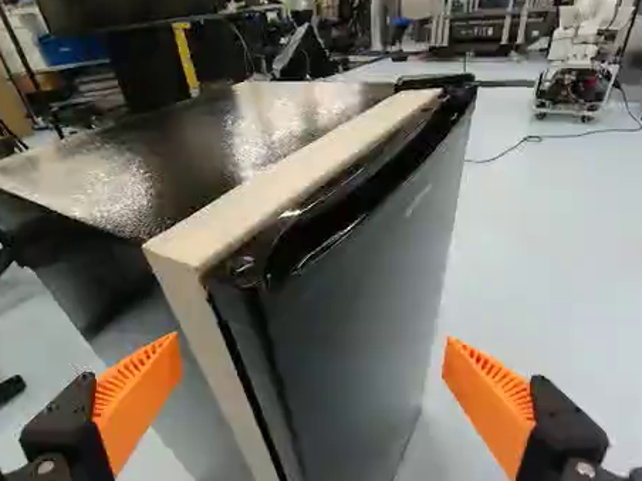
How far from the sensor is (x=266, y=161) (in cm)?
29.9

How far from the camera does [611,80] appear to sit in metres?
2.580

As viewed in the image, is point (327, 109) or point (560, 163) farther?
point (560, 163)

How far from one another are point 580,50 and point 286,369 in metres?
3.392

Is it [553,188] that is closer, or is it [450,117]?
[450,117]

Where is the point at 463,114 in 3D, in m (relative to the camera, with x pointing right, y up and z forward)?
(0.177, 0.155, 0.436)

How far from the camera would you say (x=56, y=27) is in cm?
321.2

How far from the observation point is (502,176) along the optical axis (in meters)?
2.052

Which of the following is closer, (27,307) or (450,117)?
(450,117)

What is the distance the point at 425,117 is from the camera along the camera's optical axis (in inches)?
15.01

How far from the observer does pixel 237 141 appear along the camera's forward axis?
354mm

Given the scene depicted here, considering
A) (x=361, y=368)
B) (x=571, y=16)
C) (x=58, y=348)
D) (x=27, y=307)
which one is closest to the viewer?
(x=361, y=368)

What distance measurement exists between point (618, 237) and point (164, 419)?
1.830m

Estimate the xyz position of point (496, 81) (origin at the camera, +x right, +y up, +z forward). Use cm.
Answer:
(200.3, 180.4, 405.1)

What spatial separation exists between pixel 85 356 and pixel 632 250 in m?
2.129

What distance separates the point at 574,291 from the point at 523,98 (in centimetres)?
292.1

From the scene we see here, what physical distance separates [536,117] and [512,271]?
223.1 cm

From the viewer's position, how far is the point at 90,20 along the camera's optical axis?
3.232 m

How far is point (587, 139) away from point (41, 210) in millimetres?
3086

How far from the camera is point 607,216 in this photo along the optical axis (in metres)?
1.615

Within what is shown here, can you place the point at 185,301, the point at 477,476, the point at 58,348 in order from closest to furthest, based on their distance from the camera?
the point at 185,301
the point at 477,476
the point at 58,348

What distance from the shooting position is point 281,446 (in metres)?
0.266

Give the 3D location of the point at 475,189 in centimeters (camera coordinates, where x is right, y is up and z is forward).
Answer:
(86.4, 28.0, 194.5)
